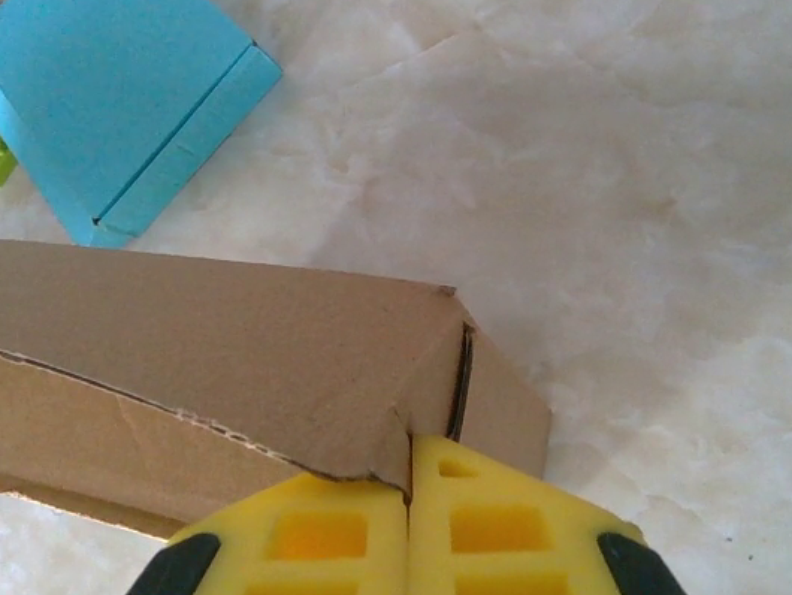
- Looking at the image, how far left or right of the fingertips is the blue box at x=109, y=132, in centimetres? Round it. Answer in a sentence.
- Measured sideways from the fingers, the position of the blue box at x=109, y=132 is 16cm to the left.
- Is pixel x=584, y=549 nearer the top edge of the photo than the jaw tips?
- No.
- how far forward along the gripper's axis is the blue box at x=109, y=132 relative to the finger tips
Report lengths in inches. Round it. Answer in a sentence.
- The forward distance from the fingertips along the tool axis to the blue box at x=109, y=132 is 10in.
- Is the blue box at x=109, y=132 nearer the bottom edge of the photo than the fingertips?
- No.
